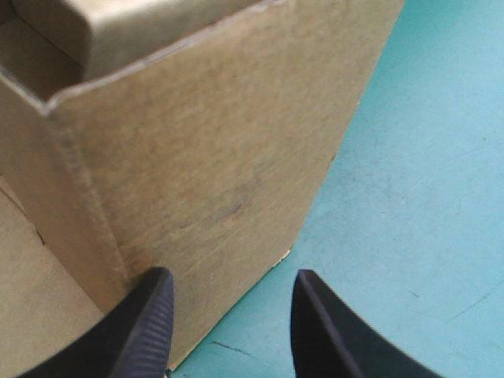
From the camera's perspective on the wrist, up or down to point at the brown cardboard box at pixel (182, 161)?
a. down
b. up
b
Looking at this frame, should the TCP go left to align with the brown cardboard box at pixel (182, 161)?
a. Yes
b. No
a
